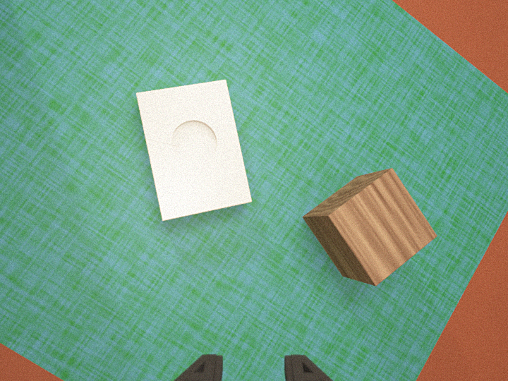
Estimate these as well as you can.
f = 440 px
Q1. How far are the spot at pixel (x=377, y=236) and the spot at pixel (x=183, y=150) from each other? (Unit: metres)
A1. 0.136

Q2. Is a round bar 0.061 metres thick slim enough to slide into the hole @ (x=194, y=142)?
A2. no

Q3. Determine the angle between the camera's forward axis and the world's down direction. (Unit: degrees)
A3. 12

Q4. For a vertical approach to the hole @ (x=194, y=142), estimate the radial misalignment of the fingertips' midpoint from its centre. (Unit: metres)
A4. 0.098

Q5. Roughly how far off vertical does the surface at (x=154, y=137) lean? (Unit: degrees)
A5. 90

